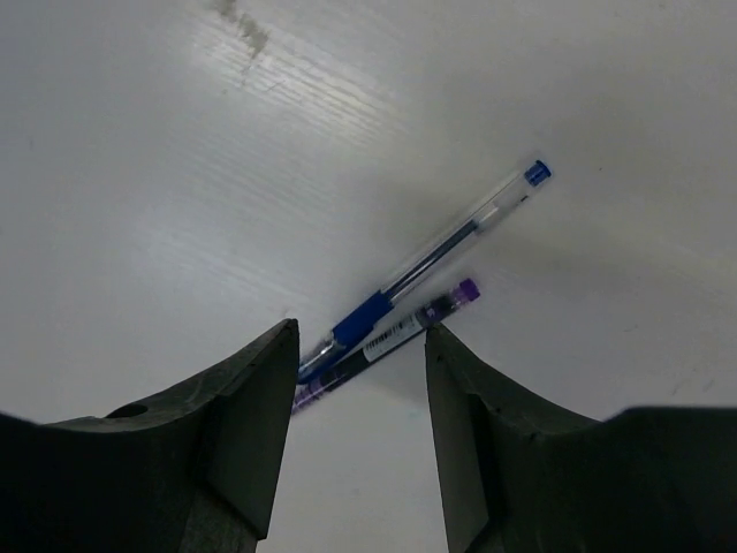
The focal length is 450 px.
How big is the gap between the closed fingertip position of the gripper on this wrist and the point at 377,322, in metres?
0.054

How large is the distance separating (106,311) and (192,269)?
2.12 inches

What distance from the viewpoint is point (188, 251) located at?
205 millimetres

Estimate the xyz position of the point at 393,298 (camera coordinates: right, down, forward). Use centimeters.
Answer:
(0.6, 1.1, 20.0)

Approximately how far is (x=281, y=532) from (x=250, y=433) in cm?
20.2

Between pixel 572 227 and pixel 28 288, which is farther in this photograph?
pixel 28 288

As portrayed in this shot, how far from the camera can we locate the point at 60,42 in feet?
0.591

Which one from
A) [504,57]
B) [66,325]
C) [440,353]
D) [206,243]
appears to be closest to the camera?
[440,353]

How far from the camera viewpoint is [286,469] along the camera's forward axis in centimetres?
24.1

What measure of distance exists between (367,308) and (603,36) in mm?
138

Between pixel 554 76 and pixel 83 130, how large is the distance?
19.3cm

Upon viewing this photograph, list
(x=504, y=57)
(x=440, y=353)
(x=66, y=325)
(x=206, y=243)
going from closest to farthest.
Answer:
(x=440, y=353)
(x=504, y=57)
(x=206, y=243)
(x=66, y=325)

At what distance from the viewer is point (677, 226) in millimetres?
180

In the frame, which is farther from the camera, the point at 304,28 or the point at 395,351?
the point at 395,351

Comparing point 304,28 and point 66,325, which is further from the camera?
point 66,325

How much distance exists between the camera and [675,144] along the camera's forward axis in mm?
170

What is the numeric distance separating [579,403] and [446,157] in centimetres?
13.1

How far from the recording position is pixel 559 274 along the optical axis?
0.191 m

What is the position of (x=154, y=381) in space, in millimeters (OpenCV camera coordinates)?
(-115, 56, 231)

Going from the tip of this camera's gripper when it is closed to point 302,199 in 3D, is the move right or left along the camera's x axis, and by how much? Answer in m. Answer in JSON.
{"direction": "left", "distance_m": 0.026}

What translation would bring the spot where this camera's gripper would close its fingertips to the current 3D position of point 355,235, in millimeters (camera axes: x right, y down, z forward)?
(-4, -35, 45)

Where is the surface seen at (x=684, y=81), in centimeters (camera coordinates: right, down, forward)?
(11.1, -7.0, 16.3)

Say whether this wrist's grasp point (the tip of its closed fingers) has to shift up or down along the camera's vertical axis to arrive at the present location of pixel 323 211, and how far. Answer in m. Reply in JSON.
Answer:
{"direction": "up", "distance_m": 0.045}

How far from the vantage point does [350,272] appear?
0.657ft

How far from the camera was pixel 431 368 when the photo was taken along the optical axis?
13.2cm

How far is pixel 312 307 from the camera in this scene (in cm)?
20.8

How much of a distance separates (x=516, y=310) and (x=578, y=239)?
40mm
